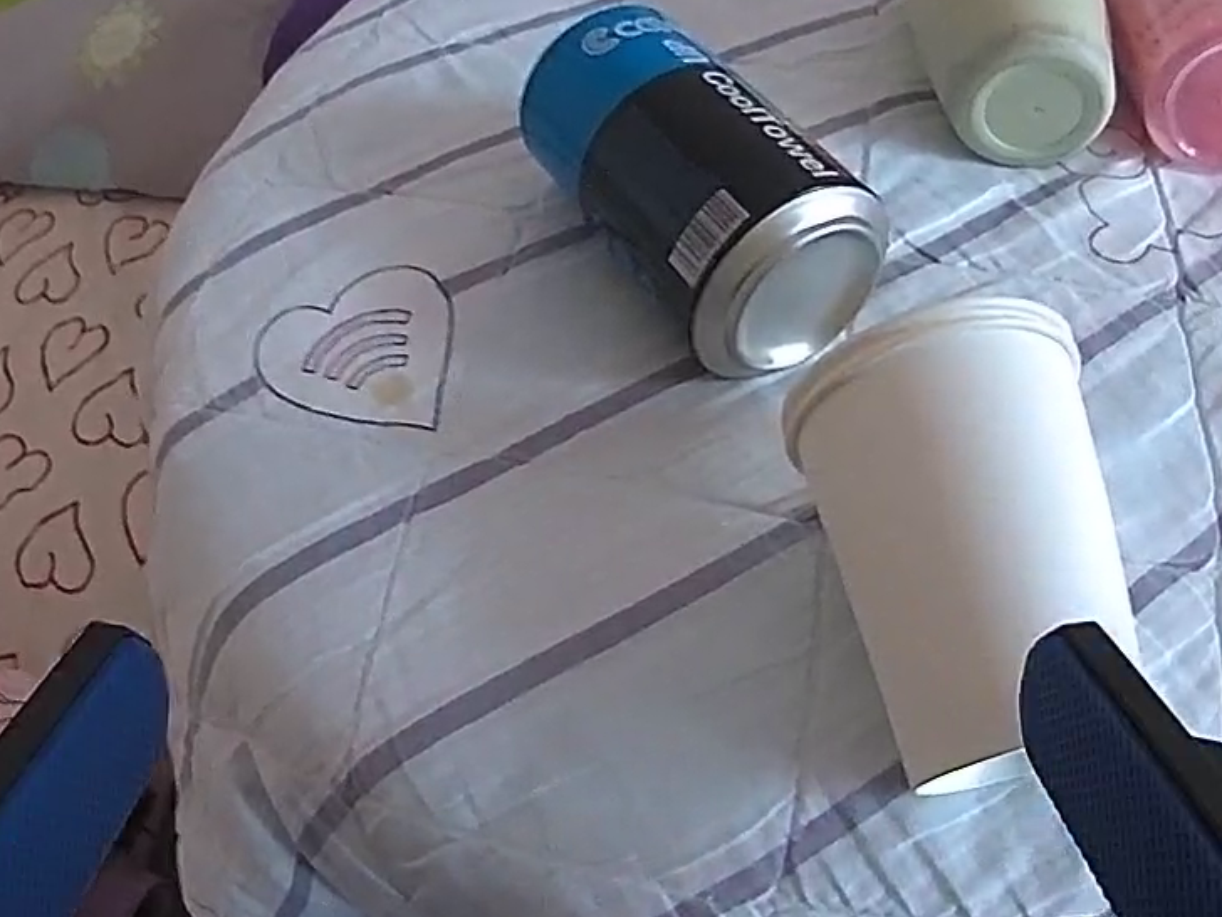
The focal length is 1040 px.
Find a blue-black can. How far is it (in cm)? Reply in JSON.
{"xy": [695, 177], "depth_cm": 26.6}
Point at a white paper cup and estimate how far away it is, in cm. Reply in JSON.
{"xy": [964, 523], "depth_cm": 19.8}
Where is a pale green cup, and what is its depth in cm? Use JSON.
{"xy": [1004, 17], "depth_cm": 30.8}
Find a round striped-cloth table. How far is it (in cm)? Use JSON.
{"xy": [541, 573], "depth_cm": 25.6}
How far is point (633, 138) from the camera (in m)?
0.283
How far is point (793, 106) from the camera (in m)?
0.373
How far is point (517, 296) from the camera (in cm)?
32.0
